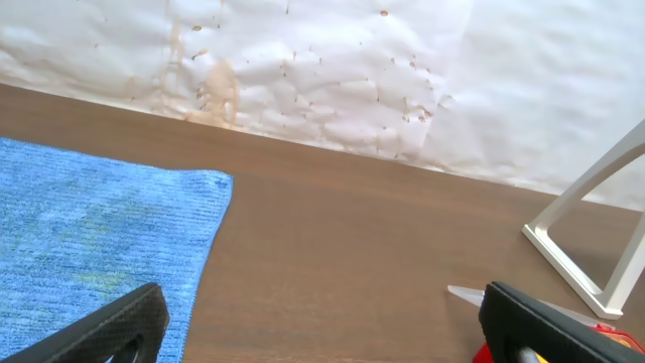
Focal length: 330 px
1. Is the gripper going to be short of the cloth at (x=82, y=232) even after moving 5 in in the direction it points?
Yes
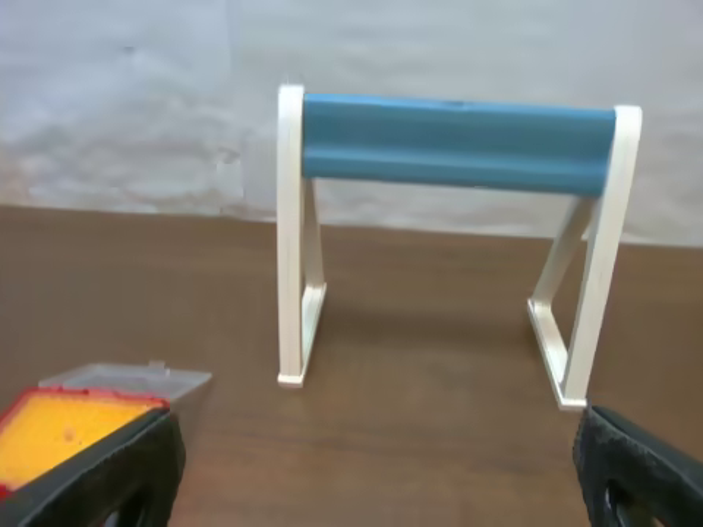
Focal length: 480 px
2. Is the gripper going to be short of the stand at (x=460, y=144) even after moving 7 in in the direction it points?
Yes
